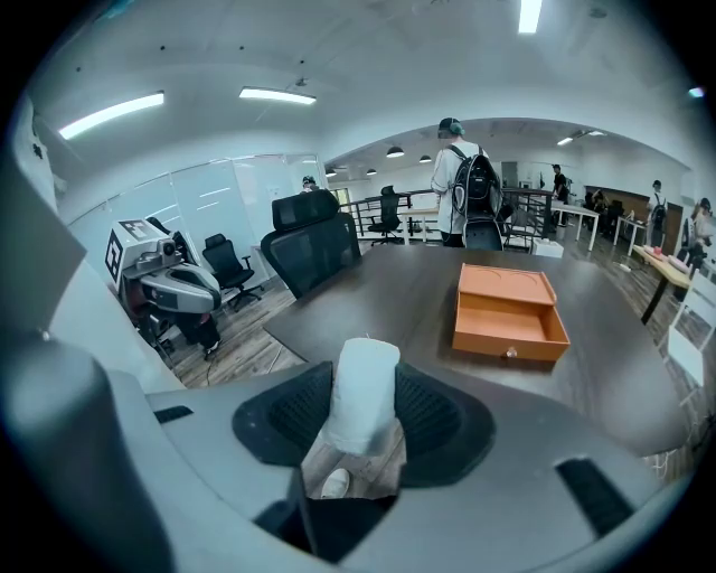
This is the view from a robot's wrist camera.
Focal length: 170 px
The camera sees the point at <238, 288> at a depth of 2.5 m.
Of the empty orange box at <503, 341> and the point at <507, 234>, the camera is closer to the empty orange box at <503, 341>.
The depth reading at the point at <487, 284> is 0.4 m.
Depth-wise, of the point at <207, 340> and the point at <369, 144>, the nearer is the point at <207, 340>.
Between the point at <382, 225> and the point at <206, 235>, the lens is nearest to the point at <206, 235>.
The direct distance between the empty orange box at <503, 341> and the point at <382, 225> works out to 3.4 m.
